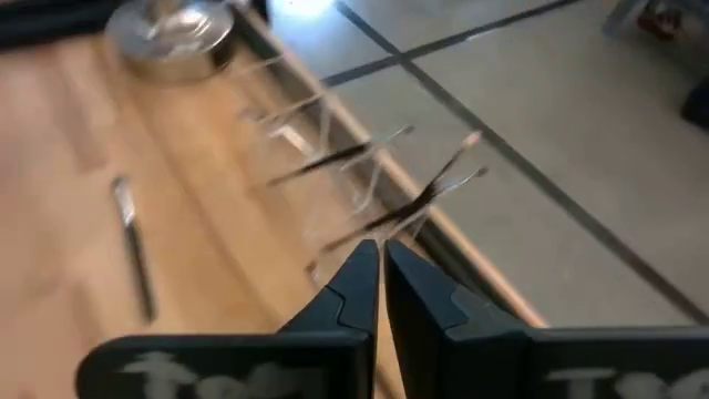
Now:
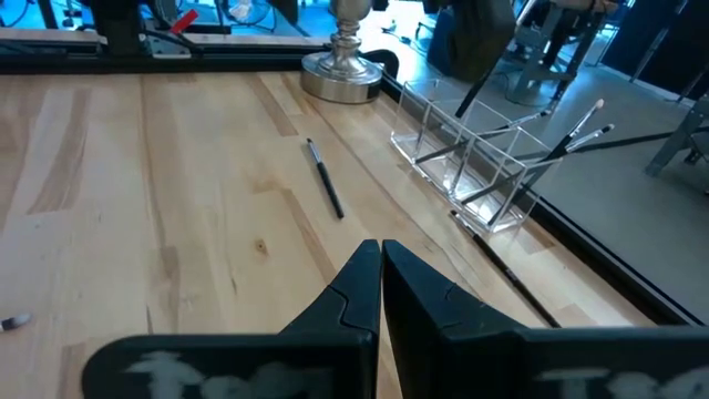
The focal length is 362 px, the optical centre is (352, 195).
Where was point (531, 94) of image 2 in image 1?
out of view
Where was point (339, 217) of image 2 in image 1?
[150, 321]
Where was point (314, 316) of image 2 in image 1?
on the gripper
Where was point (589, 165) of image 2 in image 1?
[546, 31]
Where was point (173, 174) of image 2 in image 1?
out of view
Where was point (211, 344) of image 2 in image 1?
on the gripper
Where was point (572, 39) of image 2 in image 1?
out of view
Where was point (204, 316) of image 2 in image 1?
out of view
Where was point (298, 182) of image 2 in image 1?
[96, 265]
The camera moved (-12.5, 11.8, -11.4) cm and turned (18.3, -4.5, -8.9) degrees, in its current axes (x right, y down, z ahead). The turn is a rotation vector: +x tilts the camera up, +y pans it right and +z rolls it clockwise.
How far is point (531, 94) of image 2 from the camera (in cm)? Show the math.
Same point in image 1: out of view, so can't triangulate
Depth ≈ 329.2 cm
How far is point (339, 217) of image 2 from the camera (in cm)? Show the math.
Same point in image 1: (150, 321)
Lens distortion: small
Without the rotation = (150, 321) rotated by (-18.3, 4.5, 8.9) degrees = (128, 424)
Parallax in x = 128 - 339 = -211 px
Pixels from centre = 128 - 352 = -224 px
Depth = (focal length * move right - pixels from centre * move ahead) / parallax = (362 * (-12.5) - (-224) * (-11.4)) / (-211) = (-4525 - 2553.6) / (-211) = -7078.6 / (-211) = 33.5 cm
